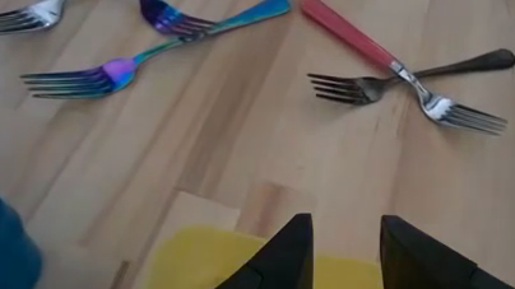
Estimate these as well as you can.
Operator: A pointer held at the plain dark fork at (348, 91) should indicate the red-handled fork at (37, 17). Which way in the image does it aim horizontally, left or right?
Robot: Left.
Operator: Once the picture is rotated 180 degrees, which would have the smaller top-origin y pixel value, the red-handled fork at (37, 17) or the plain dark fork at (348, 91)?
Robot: The plain dark fork.
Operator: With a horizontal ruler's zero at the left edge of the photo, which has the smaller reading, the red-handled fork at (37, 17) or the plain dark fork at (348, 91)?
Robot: The red-handled fork.
